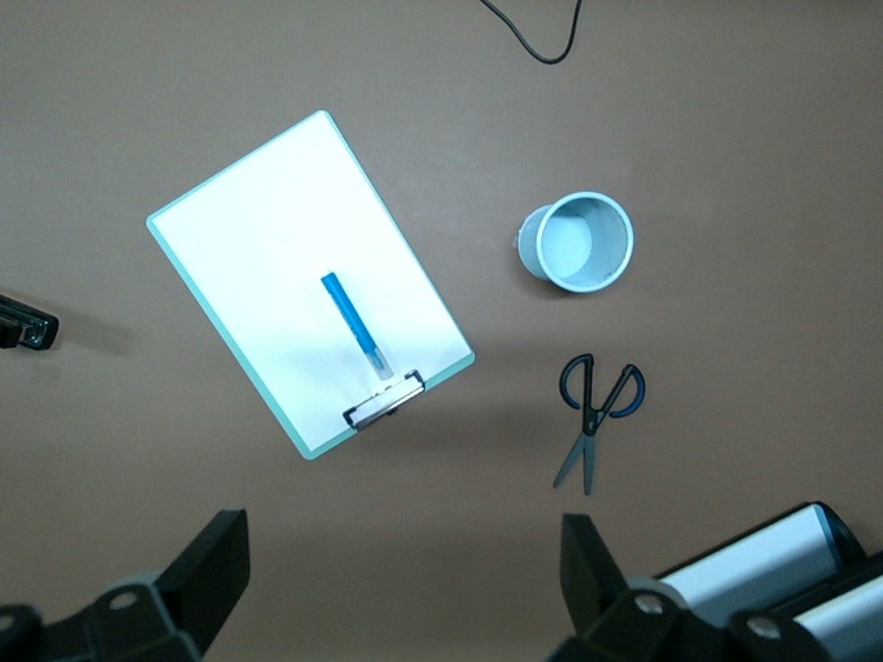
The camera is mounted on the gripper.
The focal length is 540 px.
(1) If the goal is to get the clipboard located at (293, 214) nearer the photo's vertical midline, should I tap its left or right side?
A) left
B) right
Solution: A)
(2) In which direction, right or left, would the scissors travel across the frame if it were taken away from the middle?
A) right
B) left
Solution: A)
